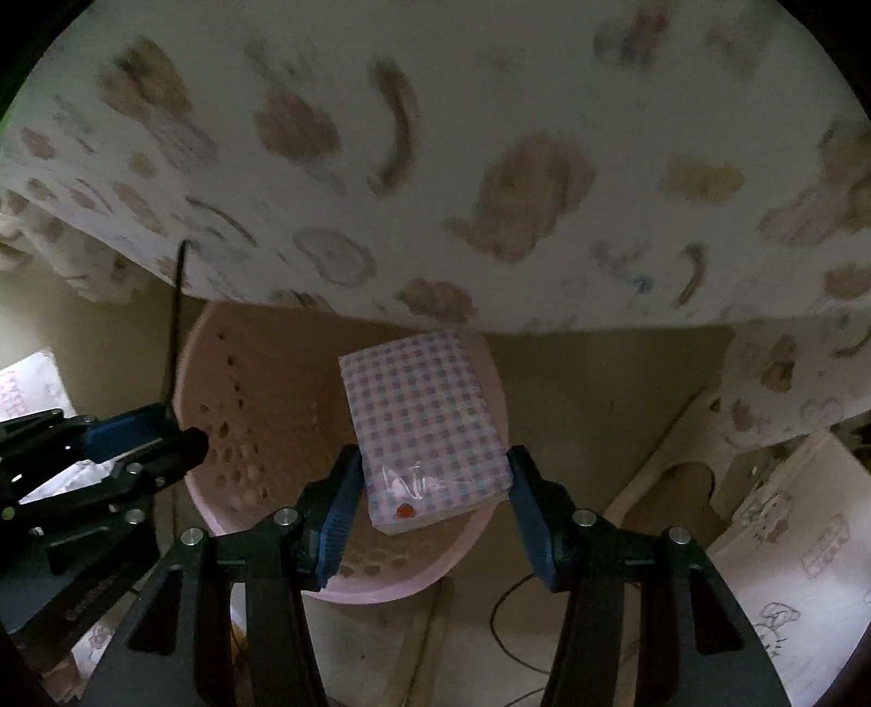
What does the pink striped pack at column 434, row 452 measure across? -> around 0.047 m
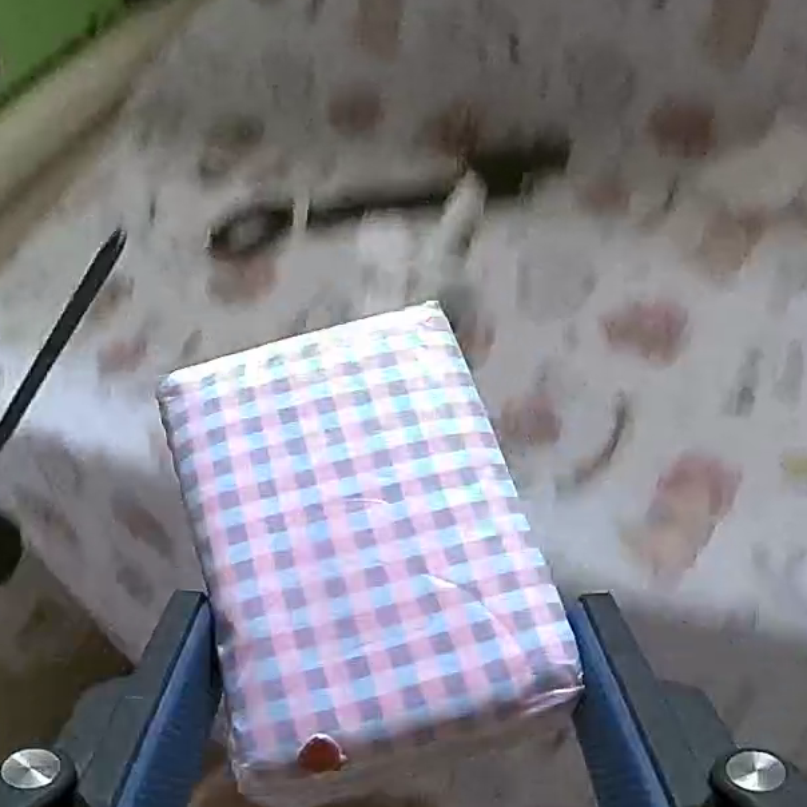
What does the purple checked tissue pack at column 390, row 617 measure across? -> around 0.045 m
